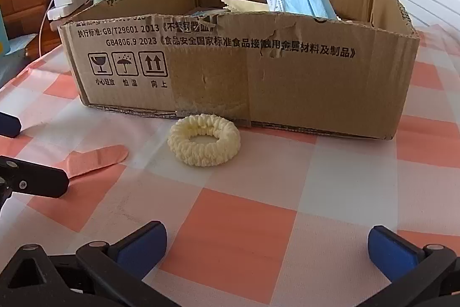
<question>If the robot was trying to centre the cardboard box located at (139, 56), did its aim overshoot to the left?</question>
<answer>no</answer>
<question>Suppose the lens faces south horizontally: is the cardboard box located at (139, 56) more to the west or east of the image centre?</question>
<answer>east</answer>
